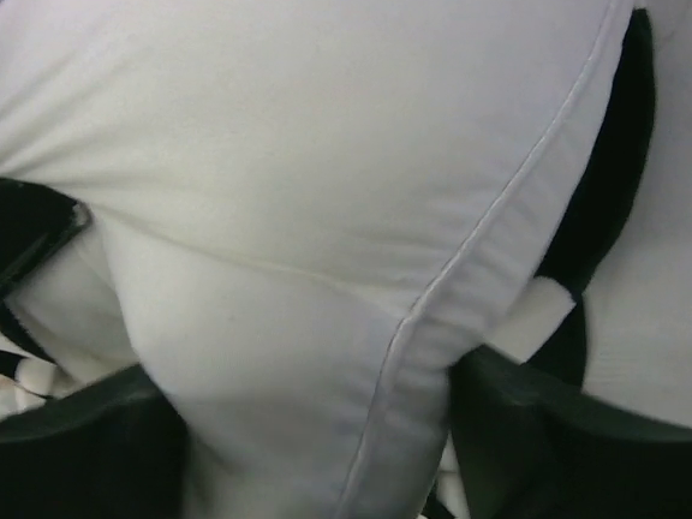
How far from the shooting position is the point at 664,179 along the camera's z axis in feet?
0.82

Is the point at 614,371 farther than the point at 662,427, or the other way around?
the point at 614,371

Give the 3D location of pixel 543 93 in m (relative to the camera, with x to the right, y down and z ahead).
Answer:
(0.051, -0.043, 0.123)

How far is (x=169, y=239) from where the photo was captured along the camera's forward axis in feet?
0.33

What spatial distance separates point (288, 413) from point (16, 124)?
0.314 feet

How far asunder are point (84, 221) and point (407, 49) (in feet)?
0.31

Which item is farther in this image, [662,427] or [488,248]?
[488,248]

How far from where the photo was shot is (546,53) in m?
0.12

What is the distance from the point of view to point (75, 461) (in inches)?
2.33

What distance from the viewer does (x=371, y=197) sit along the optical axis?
0.338 feet

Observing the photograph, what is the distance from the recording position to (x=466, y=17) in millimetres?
116

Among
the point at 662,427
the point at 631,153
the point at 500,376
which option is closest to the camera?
the point at 662,427

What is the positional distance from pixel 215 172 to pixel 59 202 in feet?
0.16

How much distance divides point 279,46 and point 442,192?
0.05m

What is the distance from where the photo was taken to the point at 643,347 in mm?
258

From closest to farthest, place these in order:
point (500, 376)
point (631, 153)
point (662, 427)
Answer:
1. point (662, 427)
2. point (500, 376)
3. point (631, 153)

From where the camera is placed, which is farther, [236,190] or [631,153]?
[631,153]

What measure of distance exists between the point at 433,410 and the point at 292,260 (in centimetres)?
5.0

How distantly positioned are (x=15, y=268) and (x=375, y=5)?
109 millimetres

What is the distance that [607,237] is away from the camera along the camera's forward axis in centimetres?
25.3

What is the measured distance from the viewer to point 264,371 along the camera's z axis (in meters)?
0.09

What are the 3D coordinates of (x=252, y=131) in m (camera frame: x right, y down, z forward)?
(-0.020, -0.028, 0.102)

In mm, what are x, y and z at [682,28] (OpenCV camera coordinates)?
(171, -118, 247)
